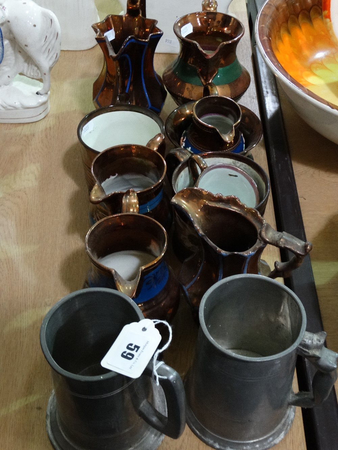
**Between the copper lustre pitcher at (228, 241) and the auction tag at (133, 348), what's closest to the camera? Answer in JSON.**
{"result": "auction tag"}

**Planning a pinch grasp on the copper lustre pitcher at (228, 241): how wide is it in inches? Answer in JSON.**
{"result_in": 5.1}

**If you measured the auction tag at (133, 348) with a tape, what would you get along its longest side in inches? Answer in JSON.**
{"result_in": 1.9}

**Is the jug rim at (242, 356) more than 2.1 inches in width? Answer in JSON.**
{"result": true}

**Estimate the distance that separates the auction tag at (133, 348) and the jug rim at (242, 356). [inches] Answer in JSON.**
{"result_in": 3.5}

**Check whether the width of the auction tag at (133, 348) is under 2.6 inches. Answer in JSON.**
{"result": true}

